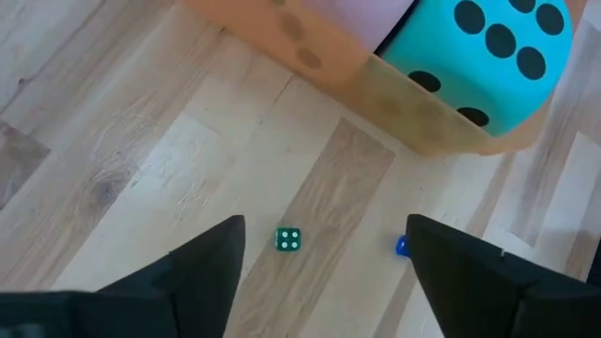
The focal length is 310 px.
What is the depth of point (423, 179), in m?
0.215
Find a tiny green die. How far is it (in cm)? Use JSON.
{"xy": [288, 238], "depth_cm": 17.7}
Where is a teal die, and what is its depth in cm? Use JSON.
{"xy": [481, 50], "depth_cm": 14.0}
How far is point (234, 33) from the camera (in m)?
0.199
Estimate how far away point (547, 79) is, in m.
0.146
